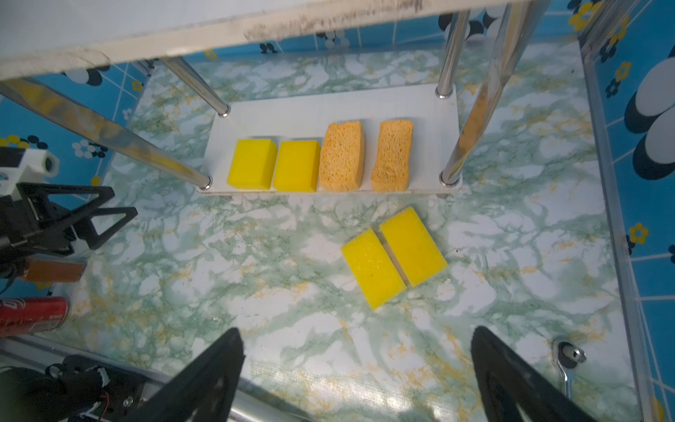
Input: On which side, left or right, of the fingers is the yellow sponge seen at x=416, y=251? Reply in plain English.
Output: I'm going with right.
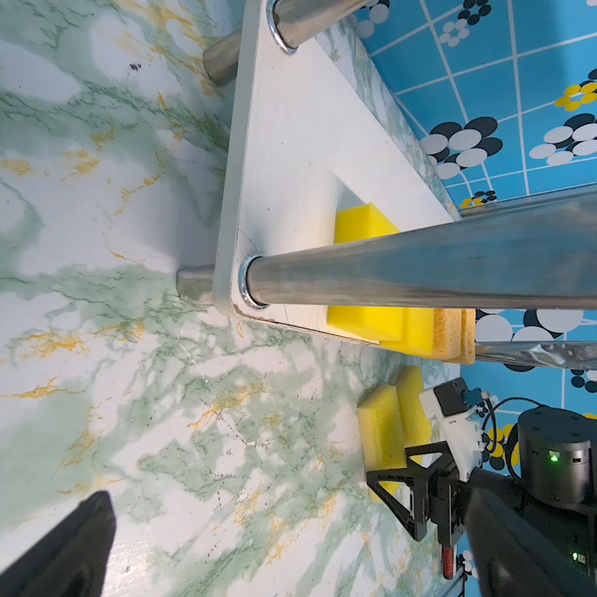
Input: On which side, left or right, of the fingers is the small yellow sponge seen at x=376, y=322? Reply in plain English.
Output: I'm going with right.
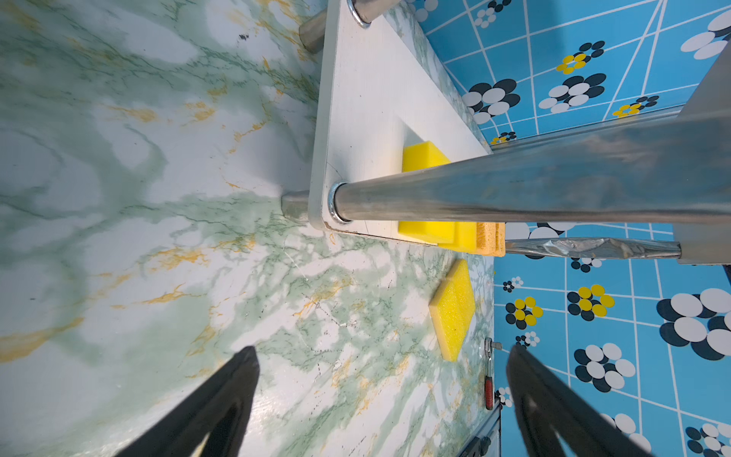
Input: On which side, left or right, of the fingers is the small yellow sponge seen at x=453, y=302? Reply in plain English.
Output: I'm going with right.
